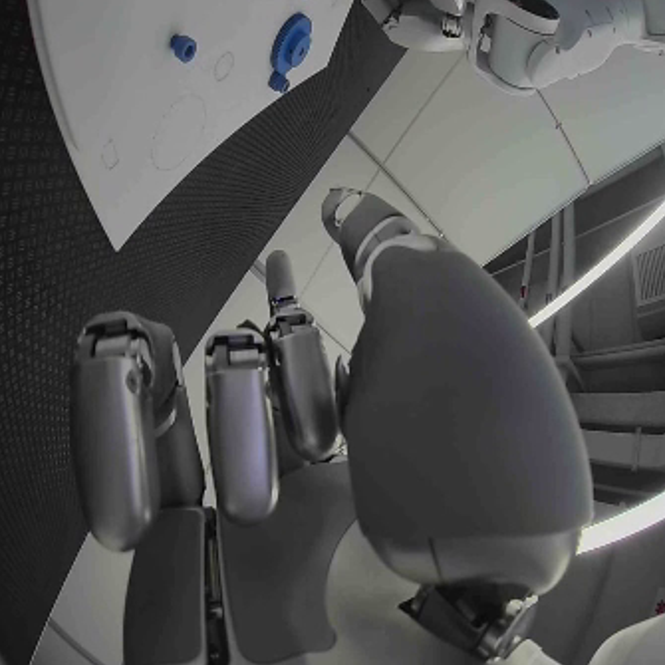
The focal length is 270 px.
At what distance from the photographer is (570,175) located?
39.05 inches

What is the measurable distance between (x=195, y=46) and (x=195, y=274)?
0.38 meters

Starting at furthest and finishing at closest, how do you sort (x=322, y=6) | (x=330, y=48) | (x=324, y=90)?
1. (x=324, y=90)
2. (x=330, y=48)
3. (x=322, y=6)

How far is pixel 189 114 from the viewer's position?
0.619ft

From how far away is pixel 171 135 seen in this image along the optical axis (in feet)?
0.61

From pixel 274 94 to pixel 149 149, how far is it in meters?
0.21

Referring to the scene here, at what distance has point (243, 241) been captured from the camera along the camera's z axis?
0.64 meters

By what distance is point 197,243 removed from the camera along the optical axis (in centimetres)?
39.1

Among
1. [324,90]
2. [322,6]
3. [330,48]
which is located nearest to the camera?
[322,6]

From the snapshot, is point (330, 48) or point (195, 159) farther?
point (330, 48)

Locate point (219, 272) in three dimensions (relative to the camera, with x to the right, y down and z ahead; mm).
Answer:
(-271, -110, 600)

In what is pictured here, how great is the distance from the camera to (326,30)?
11.12 inches

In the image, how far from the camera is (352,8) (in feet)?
0.96

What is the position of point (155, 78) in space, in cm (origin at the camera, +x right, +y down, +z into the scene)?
(-12.8, -13.7, 12.9)

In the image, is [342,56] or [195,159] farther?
[342,56]

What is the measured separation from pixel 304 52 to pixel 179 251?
27.4cm

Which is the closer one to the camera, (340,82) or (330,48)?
(330,48)

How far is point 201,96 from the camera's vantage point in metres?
0.19

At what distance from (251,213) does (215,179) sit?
0.822 ft

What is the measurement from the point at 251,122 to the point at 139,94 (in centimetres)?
20.9

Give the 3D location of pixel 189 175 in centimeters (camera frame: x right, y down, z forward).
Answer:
(-16.5, -13.8, 25.8)

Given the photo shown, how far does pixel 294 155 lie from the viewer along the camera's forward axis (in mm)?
594

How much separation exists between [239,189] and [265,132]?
0.309 ft
